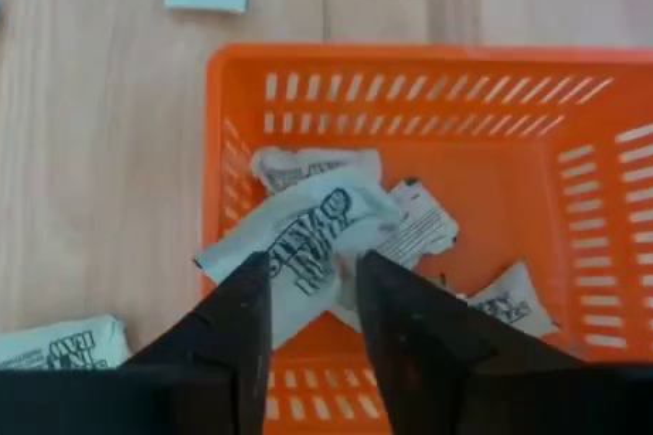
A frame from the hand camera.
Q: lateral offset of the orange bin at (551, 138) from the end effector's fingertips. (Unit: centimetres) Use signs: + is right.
10.6
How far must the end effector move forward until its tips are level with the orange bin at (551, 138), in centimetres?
8.6
